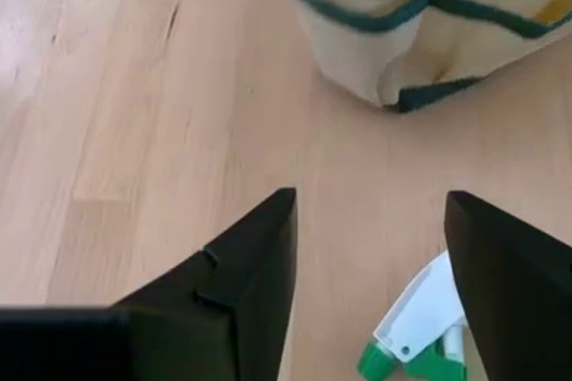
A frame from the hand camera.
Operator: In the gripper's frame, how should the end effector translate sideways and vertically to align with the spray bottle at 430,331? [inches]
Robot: 1.3 inches right, 3.9 inches down
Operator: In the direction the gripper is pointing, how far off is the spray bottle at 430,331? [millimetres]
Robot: approximately 68 millimetres
